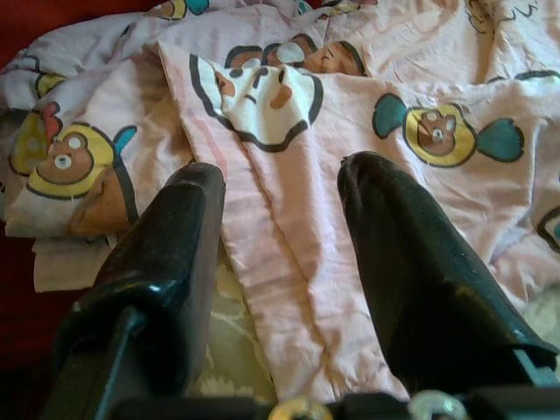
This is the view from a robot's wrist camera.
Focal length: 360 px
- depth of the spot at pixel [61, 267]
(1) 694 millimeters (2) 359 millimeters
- (2)
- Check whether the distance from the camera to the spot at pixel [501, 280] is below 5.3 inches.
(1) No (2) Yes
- (1)
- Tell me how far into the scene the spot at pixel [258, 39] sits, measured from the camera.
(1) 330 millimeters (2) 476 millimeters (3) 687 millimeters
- (2)
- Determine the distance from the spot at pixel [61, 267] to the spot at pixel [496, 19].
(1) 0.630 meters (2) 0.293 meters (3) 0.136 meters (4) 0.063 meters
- (1)
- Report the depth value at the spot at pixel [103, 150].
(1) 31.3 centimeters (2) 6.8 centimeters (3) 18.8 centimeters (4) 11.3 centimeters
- (1)
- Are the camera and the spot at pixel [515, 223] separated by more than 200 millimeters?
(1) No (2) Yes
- (2)
